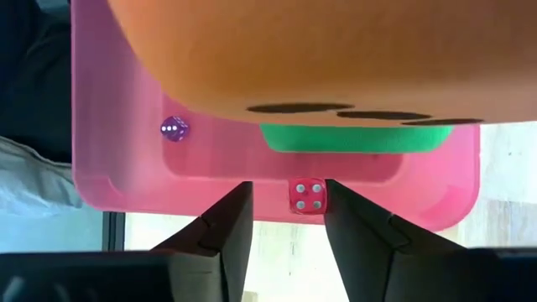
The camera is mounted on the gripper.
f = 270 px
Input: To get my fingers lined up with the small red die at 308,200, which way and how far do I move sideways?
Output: 0.005 m to the right.
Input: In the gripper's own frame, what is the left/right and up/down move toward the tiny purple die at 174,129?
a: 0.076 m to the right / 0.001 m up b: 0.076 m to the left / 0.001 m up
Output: b
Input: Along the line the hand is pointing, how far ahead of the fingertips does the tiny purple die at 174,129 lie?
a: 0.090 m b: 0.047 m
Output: a
